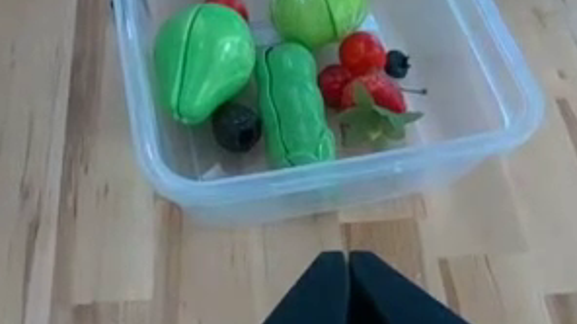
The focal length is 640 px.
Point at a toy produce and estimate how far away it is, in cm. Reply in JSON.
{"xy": [205, 43], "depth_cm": 30.2}
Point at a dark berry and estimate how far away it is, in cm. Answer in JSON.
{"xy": [234, 120], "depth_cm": 31.5}
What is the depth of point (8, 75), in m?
0.336
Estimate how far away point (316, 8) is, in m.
0.329
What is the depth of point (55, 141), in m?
0.318
